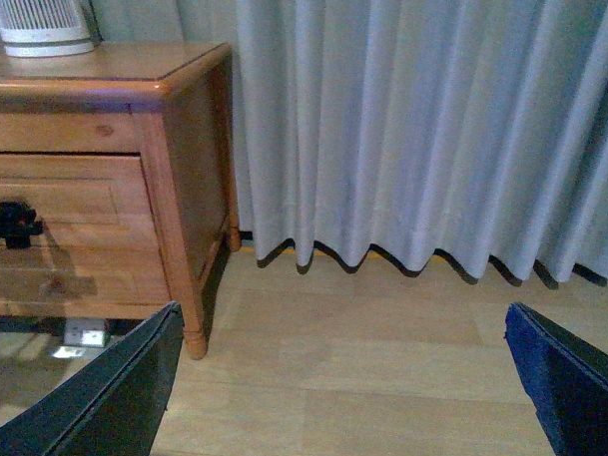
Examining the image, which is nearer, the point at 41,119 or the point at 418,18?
the point at 41,119

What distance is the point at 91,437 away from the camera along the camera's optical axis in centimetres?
6.7

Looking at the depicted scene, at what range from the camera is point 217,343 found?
30.77 inches

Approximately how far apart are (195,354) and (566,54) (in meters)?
0.846

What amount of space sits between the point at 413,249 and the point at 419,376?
0.968ft

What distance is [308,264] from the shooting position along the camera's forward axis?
3.329 ft

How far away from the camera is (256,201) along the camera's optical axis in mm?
887

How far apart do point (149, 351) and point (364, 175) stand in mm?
772

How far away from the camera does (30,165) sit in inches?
20.31

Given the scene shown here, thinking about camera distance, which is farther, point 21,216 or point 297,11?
point 297,11

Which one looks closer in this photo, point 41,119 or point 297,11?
point 41,119

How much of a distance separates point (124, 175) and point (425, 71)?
55.9 centimetres

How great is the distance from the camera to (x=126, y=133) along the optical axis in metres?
0.493

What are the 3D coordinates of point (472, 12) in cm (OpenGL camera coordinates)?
(27.9, 35.6, -64.7)

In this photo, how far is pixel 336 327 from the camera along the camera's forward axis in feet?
2.708

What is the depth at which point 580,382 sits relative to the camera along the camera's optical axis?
0.076m

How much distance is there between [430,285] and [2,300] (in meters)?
0.844

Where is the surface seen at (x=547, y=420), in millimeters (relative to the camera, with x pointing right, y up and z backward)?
(54, -42, -86)

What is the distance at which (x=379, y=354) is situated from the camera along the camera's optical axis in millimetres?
767

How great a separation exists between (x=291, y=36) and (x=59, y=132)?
1.456 feet

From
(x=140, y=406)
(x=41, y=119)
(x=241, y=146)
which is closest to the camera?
(x=140, y=406)

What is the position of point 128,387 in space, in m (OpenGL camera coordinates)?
(-0.034, -0.031, -0.076)

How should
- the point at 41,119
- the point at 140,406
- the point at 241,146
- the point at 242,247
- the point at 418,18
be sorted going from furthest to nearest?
1. the point at 242,247
2. the point at 241,146
3. the point at 418,18
4. the point at 41,119
5. the point at 140,406
